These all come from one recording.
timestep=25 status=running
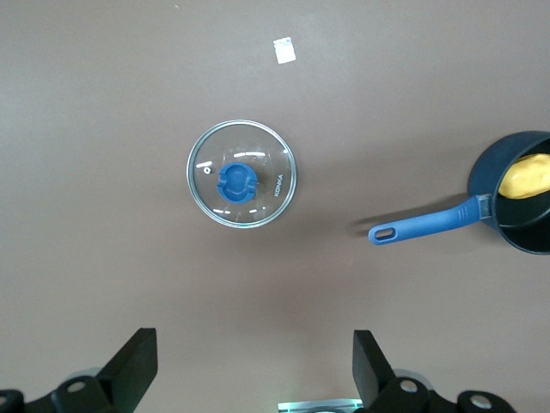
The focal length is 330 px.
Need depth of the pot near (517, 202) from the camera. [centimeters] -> 52.6 cm
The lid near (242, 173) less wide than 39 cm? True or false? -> true
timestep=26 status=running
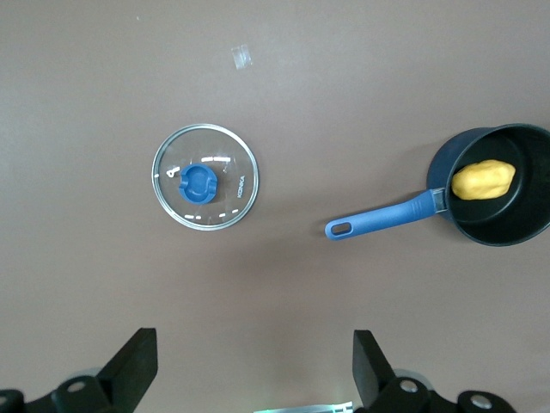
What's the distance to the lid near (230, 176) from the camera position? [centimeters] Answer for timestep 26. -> 53.8 cm
